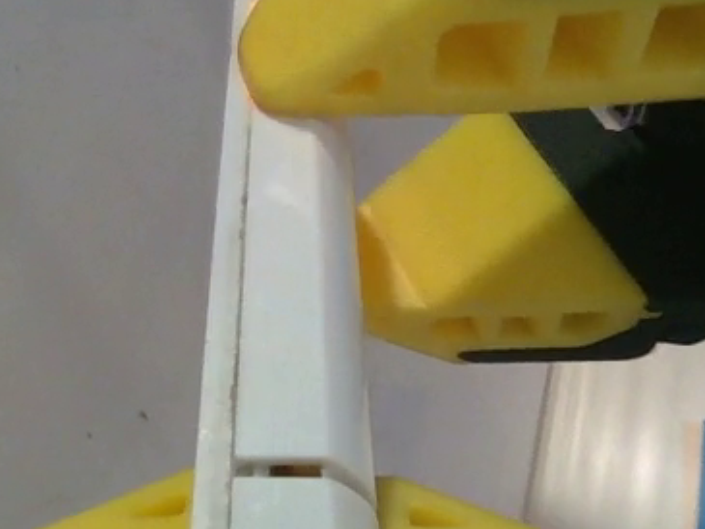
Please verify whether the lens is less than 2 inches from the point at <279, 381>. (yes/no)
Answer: No.
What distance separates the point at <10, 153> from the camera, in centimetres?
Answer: Roughly 24.3 centimetres.
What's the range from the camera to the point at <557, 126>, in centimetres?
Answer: Roughly 16.5 centimetres.
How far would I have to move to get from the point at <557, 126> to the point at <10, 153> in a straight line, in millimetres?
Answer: Roughly 176 millimetres.
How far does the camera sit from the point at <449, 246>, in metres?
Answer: Roughly 0.149 metres.
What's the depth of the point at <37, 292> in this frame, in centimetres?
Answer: Roughly 25.3 centimetres.
